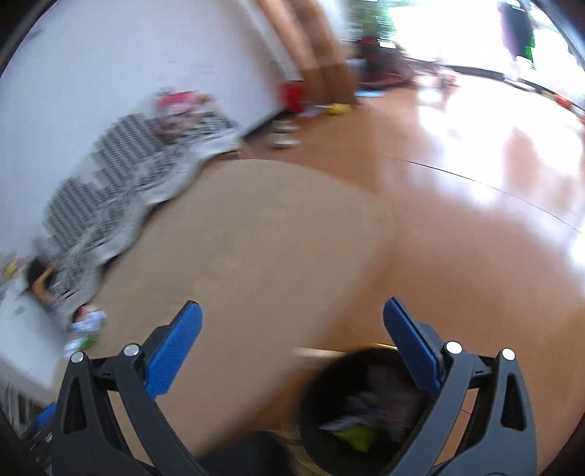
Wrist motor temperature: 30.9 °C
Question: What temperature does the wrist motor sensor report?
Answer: 30.9 °C

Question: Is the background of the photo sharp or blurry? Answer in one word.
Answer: Blurry

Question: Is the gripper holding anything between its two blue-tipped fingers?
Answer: No, there is nothing held between the fingers.

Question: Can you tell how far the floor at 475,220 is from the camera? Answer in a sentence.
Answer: Its depth is about 58.8 cm.

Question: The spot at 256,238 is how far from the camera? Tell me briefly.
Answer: 27.5 cm or so.

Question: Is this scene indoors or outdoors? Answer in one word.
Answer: Indoors

